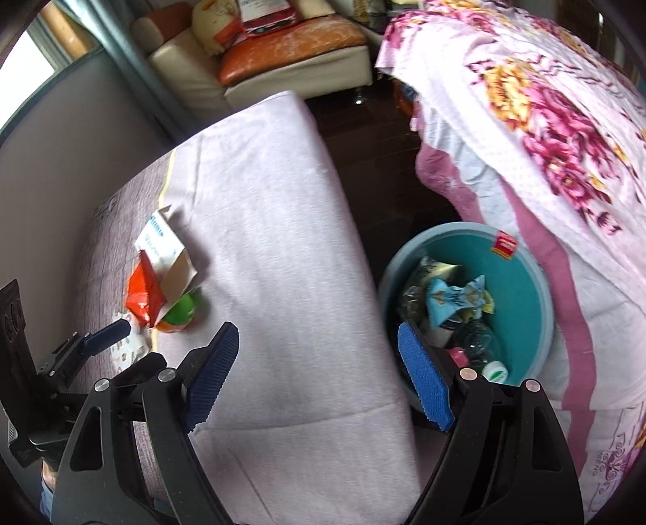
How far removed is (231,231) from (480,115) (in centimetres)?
40.4

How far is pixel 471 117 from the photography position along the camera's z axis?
11.66 inches

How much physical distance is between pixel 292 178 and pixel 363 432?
27.3 centimetres

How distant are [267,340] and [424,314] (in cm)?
21.7

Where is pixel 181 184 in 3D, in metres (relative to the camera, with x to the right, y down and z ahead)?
(-0.221, -0.122, 0.341)

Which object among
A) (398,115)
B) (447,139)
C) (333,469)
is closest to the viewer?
(333,469)

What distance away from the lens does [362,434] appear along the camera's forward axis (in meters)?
0.166

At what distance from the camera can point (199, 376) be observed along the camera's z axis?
0.071 meters

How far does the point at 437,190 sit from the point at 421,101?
234 mm

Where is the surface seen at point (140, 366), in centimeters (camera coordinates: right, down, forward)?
(-11.9, 7.0, 12.2)

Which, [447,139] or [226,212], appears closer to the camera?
[226,212]

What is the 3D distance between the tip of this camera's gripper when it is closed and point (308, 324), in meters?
0.087

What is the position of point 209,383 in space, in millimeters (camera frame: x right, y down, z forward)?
(-40, 45, 77)

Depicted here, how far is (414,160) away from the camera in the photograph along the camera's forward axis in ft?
2.910

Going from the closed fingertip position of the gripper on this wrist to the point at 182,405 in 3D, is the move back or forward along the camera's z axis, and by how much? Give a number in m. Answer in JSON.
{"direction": "back", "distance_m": 0.069}

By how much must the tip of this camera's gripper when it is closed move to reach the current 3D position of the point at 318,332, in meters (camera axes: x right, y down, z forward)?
(-0.002, 0.026, 0.079)

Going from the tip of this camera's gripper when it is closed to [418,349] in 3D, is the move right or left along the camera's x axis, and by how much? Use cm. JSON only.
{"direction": "right", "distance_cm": 4.0}

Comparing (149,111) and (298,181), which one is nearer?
(298,181)

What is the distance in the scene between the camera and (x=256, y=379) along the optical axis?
0.668 feet

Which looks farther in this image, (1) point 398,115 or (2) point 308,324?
(1) point 398,115

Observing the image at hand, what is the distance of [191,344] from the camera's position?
9.20 inches

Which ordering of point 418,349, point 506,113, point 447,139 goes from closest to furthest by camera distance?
point 418,349
point 506,113
point 447,139

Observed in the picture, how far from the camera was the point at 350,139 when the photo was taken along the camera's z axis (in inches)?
39.69

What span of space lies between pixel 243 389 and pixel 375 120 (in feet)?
3.848

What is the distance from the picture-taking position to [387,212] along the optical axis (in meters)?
0.853

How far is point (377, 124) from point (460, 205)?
2.269 feet

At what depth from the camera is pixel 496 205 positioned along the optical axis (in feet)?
1.152
